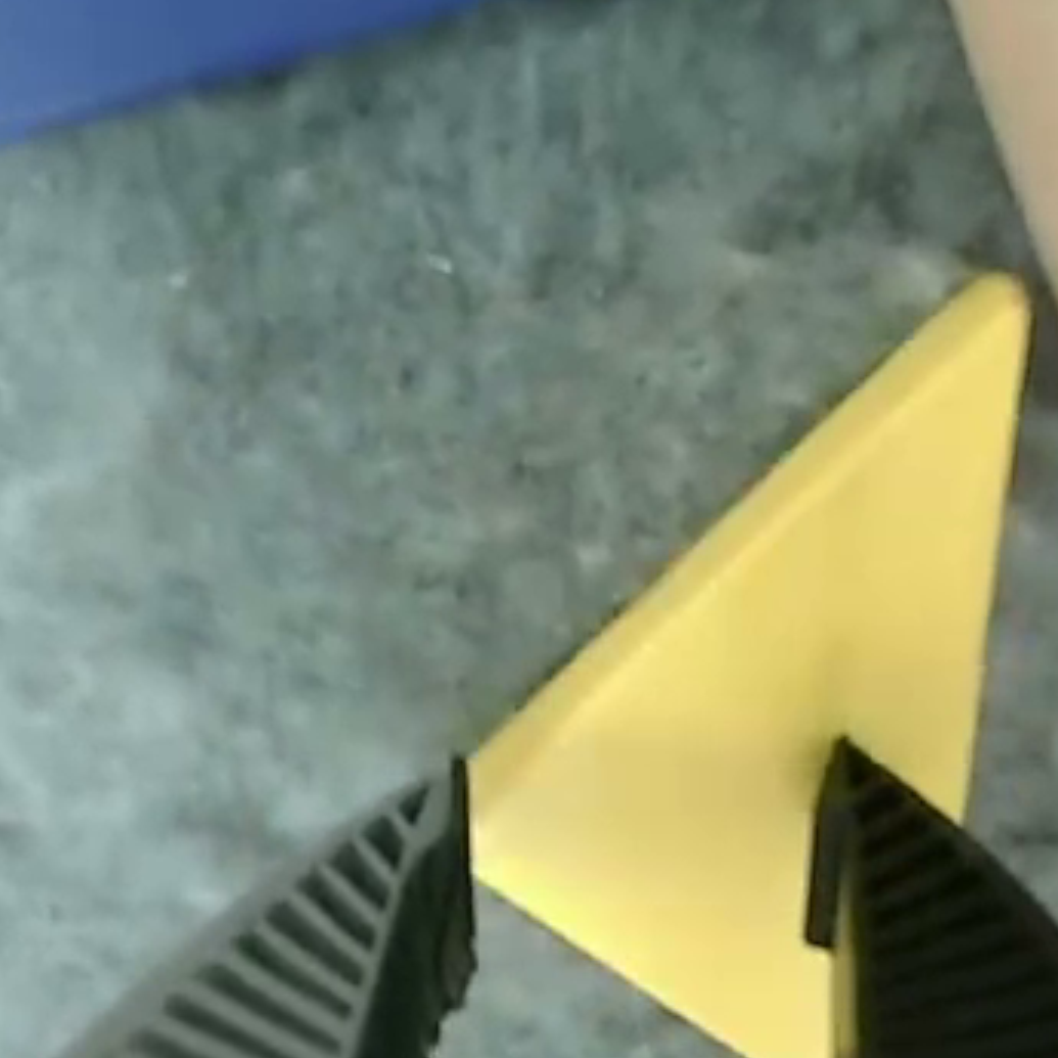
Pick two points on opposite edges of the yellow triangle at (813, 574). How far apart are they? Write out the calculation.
True size ≈ 6.8 cm
Opposite edges: (628, 977), (930, 323)
Size in pixels = sqrt((930 - 628)^2 + (977 - 323)^2) = 720 px
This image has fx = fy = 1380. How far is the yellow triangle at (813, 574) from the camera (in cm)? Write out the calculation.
Depth = focal length * true size / size in pixels = 1380 * 6.8 / 720 = 13.0 cm
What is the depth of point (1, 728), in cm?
12.7
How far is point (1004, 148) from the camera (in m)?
0.105
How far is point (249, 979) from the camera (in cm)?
9.7
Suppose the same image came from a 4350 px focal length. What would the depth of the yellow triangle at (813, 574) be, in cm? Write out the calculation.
Depth = focal length * true size / size in pixels = 4350 * 6.8 / 720 = 41.1 cm
